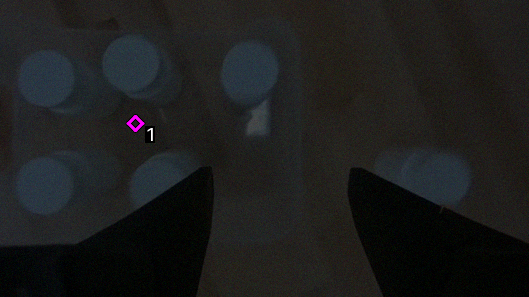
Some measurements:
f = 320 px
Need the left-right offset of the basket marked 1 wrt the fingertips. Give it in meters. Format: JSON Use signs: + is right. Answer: {"right_m": -0.106}
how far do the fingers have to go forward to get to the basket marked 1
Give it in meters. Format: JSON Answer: {"result_m": 0.143}
